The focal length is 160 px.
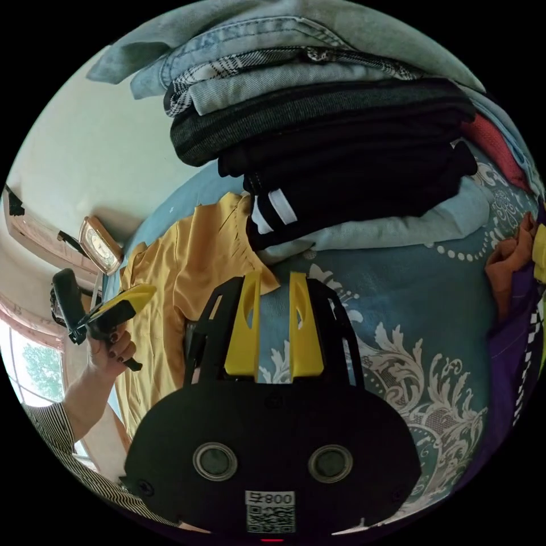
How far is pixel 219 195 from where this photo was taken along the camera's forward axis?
31.2cm

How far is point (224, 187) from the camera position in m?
0.315

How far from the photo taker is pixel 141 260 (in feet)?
1.191
